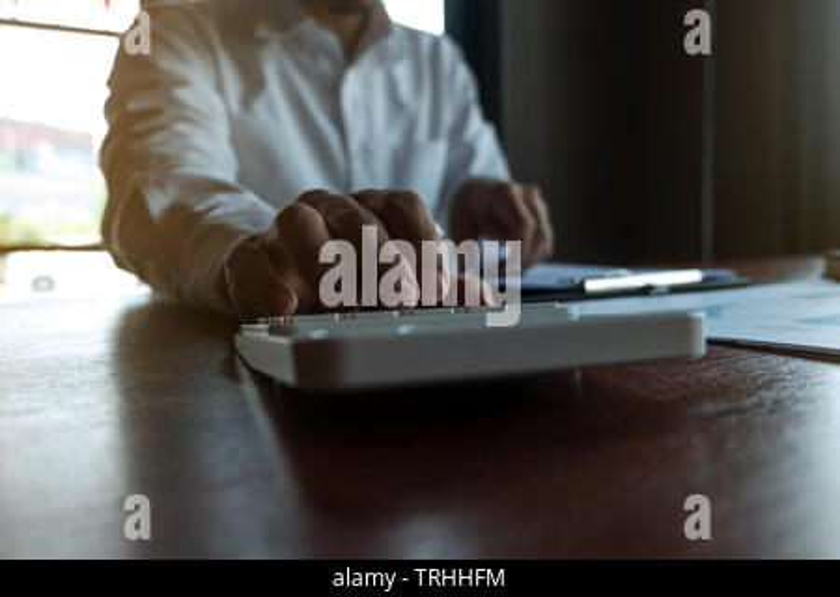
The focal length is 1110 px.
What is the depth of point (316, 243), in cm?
57.1
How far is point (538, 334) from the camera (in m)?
0.41
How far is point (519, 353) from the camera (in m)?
0.41
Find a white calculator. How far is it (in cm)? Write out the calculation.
Pixel: (456, 344)
Opposite edges: (239, 351), (702, 336)
Apparent size = √((702 - 239)² + (351 - 336)²) = 463 px
True size ≈ 17.0 cm
Distance from the camera = focal length × true size / apparent size = 1110 × 17.0 / 463 = 40.8 cm
